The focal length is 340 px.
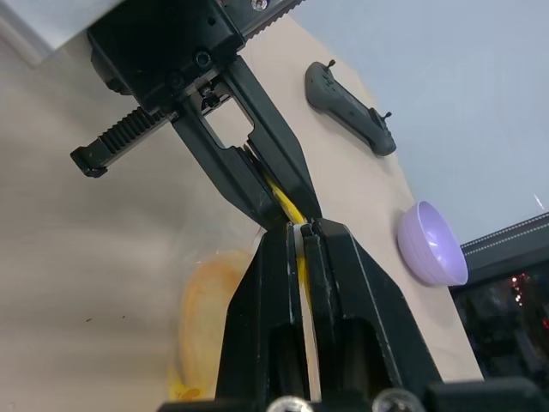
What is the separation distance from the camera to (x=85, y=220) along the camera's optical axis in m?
0.196

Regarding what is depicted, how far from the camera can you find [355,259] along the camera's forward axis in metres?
0.071

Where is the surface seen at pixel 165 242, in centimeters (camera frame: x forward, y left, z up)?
(22.6, 6.9, -2.5)

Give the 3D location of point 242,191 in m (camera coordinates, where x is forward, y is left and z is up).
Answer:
(0.127, 0.010, 0.005)

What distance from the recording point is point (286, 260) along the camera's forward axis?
0.074 m

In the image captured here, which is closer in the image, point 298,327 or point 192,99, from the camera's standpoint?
point 298,327

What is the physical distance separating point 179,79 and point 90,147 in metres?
0.051

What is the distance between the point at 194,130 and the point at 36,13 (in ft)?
0.194

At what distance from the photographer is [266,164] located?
0.126m

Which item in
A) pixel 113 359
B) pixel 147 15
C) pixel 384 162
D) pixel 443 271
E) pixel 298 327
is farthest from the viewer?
pixel 384 162

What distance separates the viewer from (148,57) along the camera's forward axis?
0.107 meters

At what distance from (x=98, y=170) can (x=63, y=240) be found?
0.066 meters

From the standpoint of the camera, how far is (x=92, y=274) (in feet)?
0.611

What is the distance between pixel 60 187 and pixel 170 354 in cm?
11.5

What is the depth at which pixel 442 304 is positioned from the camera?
0.488 meters

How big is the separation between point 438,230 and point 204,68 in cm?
47.9

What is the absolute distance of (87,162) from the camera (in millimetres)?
137

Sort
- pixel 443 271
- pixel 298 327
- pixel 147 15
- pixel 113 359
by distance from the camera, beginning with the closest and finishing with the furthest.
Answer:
pixel 298 327 < pixel 147 15 < pixel 113 359 < pixel 443 271

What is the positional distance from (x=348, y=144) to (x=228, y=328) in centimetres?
49.2

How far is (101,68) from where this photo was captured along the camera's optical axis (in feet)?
0.376

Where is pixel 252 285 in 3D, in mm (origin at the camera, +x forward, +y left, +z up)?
(69, 4, -16)

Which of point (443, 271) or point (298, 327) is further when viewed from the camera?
point (443, 271)

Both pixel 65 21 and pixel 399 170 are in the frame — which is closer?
pixel 65 21
